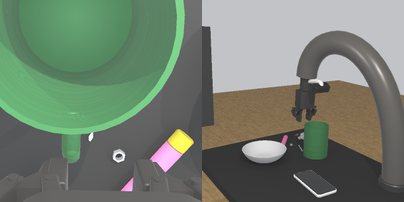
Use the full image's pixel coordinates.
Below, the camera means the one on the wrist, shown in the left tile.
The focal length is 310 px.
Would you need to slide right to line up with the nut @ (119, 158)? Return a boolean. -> True
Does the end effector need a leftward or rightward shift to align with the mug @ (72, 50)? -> left
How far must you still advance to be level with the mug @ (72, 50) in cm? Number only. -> 10.7
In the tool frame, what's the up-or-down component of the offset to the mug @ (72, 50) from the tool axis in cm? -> up: 4.9
